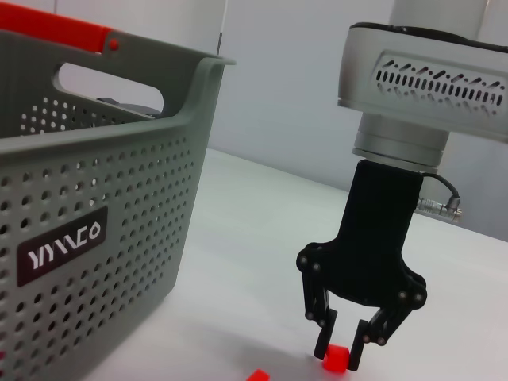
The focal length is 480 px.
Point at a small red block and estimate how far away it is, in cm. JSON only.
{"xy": [336, 360], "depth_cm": 35.0}
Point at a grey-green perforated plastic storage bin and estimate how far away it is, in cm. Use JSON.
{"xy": [101, 196], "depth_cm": 24.3}
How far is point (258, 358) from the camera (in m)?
0.346
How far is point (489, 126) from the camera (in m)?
0.249
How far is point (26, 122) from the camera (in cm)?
44.5
